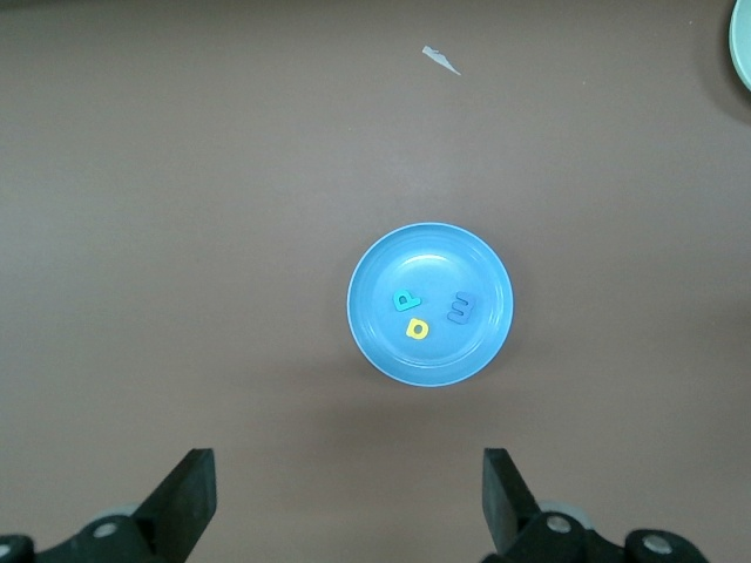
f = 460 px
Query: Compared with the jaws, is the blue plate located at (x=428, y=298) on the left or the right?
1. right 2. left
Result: 1
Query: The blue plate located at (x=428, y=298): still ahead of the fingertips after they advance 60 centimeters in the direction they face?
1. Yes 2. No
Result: 2
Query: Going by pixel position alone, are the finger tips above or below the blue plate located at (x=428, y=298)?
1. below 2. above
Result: 1
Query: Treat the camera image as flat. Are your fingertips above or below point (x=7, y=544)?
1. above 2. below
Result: 1
